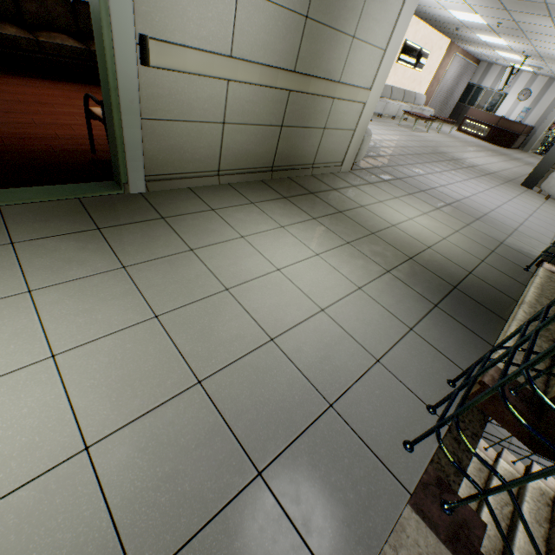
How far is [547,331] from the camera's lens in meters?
2.21

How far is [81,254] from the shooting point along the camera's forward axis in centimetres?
188

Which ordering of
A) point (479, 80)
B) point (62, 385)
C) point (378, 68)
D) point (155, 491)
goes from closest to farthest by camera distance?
point (155, 491) → point (62, 385) → point (378, 68) → point (479, 80)

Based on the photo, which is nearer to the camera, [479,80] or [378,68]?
[378,68]

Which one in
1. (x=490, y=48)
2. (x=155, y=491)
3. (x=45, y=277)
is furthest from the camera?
(x=490, y=48)

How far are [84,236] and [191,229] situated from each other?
77 cm

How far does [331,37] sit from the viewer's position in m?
3.01

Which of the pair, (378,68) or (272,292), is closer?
(272,292)

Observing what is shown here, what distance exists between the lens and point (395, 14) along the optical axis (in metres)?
3.40

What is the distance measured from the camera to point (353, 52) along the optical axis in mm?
3328

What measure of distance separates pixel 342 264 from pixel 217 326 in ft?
4.47

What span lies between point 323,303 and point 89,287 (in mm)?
1558

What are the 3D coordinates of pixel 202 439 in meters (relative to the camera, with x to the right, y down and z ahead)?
(-0.33, 0.72, 1.23)

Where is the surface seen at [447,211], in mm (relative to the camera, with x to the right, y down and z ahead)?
(2725, -1066, 4461)

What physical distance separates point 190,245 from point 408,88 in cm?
1559

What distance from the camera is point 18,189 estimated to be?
2203 millimetres

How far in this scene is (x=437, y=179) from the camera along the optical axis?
5.88 metres

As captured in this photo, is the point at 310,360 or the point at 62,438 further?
the point at 310,360

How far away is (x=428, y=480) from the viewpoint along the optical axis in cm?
133

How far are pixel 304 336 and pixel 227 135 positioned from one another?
2283mm

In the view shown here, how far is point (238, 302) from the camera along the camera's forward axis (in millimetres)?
1899

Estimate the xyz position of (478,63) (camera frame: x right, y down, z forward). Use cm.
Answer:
(1173, -1249, 1622)

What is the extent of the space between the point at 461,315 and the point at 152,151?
122 inches
